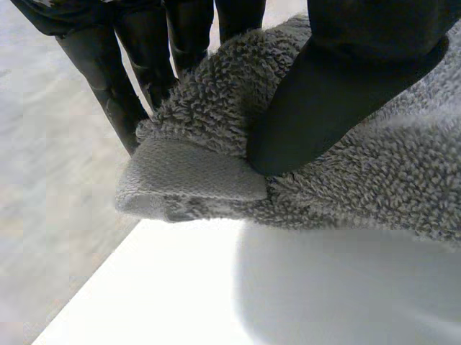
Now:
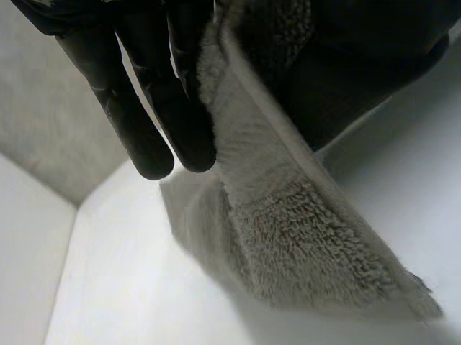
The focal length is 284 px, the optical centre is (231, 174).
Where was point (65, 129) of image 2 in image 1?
out of view
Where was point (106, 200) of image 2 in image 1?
out of view
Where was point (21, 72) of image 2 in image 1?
out of view
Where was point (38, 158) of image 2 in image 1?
out of view
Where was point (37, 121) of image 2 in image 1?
out of view
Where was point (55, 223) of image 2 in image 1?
out of view
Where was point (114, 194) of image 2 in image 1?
out of view
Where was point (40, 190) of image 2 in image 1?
out of view
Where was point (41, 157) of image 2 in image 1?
out of view
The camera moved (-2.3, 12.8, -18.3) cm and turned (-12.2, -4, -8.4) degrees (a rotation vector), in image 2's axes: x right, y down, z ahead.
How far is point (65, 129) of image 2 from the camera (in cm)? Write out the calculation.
Same point in image 1: out of view, so can't triangulate
Estimated depth ≈ 65.1 cm
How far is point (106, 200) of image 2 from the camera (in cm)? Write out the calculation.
Same point in image 1: out of view, so can't triangulate
Estimated depth ≈ 59.8 cm
